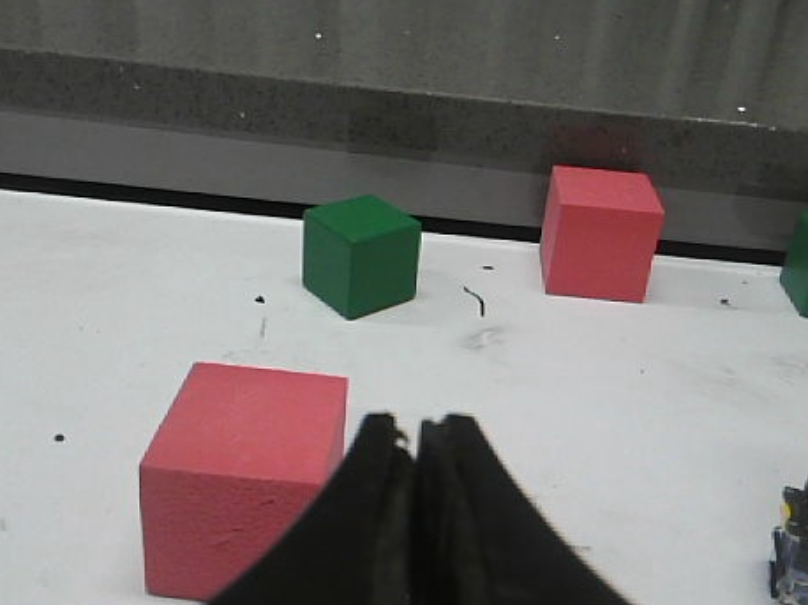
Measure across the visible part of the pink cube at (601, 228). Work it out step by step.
Real span ≈ 7.8 cm
Edge pixels: (595, 296), (607, 171)
Span in pixels = √((607 − 595)² + (296 − 171)²) = 126 px
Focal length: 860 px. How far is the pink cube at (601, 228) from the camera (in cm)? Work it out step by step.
Depth = focal length × real span / span in pixels = 860 × 7.8 / 126 = 53.2 cm
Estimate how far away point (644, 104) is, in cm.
55.6
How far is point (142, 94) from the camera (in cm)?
55.3
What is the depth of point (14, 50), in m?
0.544
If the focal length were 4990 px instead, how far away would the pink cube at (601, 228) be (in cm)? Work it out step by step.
Depth = focal length × real span / span in pixels = 4990 × 7.8 / 126 = 308.9 cm
